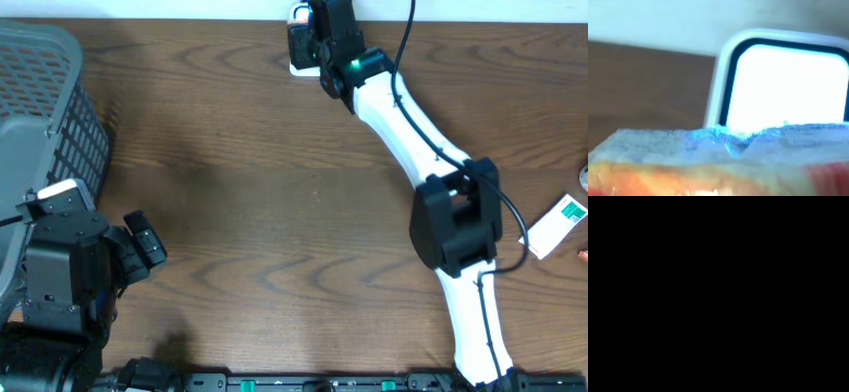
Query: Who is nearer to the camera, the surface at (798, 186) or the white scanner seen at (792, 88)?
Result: The surface at (798, 186)
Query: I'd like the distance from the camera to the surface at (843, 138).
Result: 7 centimeters
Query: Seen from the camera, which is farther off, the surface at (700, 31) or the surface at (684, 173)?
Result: The surface at (700, 31)
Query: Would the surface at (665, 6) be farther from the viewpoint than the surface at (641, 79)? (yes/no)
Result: No
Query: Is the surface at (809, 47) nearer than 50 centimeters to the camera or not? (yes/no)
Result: Yes
